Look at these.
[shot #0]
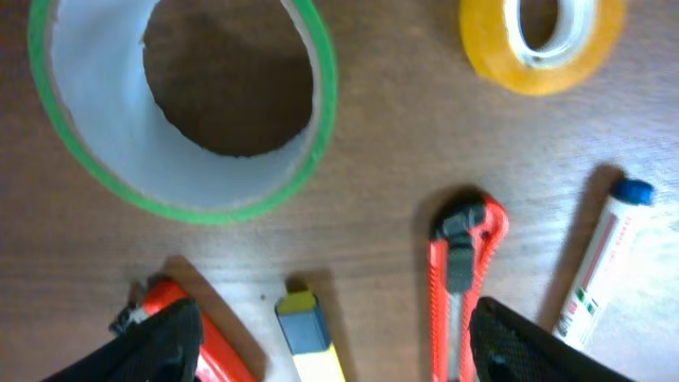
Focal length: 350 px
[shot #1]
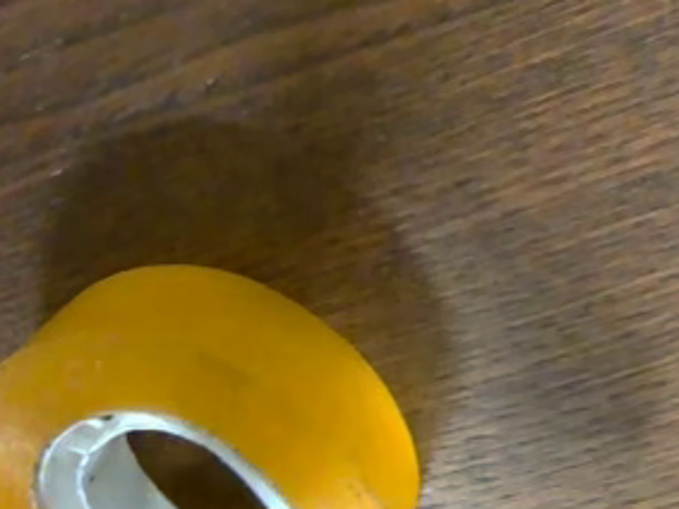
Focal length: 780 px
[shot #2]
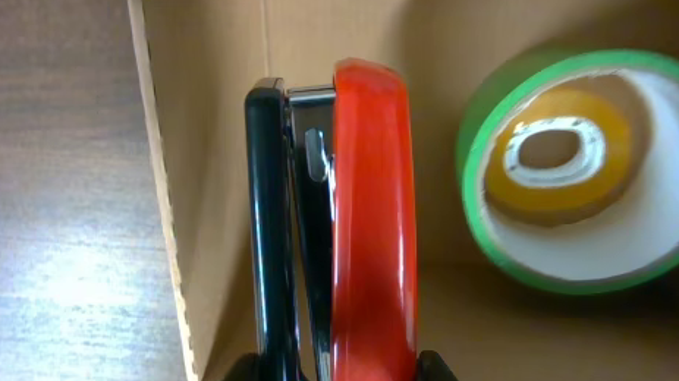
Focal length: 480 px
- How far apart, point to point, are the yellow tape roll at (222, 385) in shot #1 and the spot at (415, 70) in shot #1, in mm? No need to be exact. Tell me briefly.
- approx 42 millimetres
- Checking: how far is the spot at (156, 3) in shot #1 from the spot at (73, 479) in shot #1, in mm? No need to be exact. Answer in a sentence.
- It's about 57 millimetres.
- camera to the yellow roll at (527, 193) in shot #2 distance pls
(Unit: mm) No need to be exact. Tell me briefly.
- Roughly 209 millimetres.
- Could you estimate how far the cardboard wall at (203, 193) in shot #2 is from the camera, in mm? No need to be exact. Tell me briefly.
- 158 millimetres from the camera.
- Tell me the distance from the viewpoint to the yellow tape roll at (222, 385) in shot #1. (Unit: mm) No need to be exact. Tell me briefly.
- Approximately 92 millimetres.
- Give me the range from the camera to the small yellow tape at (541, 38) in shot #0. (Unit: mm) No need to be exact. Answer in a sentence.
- The small yellow tape at (541, 38) in shot #0 sits about 139 millimetres away.
